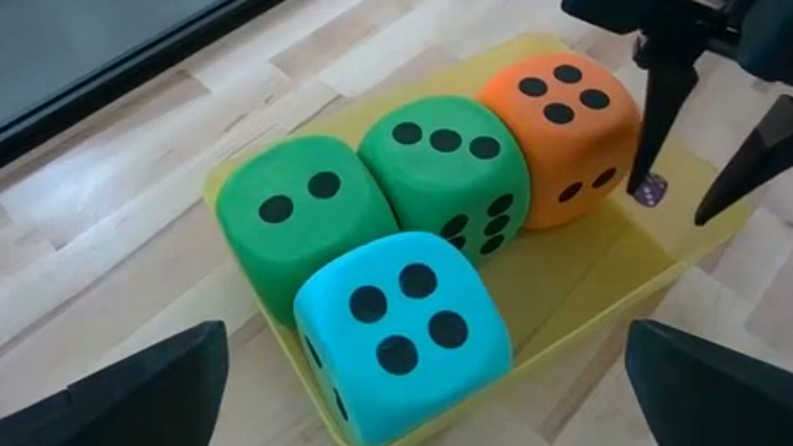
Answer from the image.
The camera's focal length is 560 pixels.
### Which way should the end effector shift to line up with the orange die located at (556, 98), left or right?
Right

### What's the lateral misalignment of the yellow tray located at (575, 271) relative to the jaws, in meters?
0.112 m right

### Is the robot's tool lined up with the teal die located at (404, 335), allowing 0.027 m of error?
No

